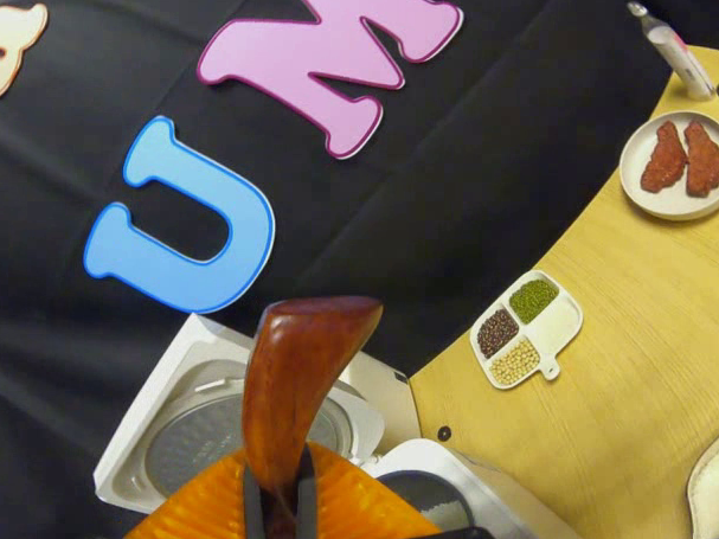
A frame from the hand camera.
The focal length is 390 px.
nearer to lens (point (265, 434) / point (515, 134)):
point (265, 434)
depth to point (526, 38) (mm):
479
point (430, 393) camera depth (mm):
592
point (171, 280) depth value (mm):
608
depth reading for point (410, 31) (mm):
468
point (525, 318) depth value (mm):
513
